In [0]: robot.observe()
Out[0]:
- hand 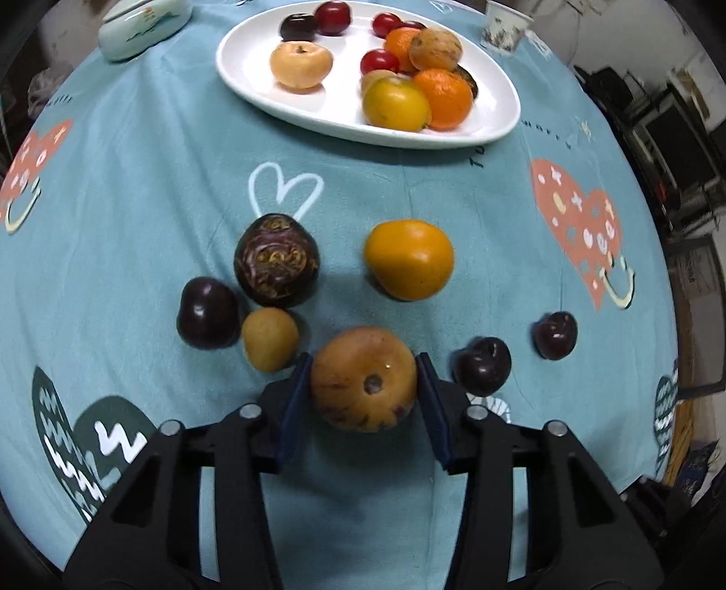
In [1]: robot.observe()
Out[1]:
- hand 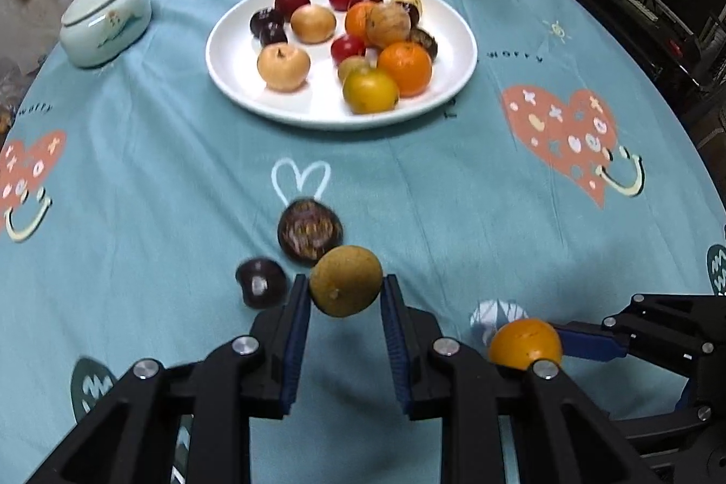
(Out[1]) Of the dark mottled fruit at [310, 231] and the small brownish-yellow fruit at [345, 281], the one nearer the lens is the small brownish-yellow fruit.
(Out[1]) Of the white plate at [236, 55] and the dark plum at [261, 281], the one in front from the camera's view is the dark plum.
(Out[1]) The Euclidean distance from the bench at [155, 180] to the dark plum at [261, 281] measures 13 cm.
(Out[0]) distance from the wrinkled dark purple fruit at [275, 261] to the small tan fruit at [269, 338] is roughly 3 cm
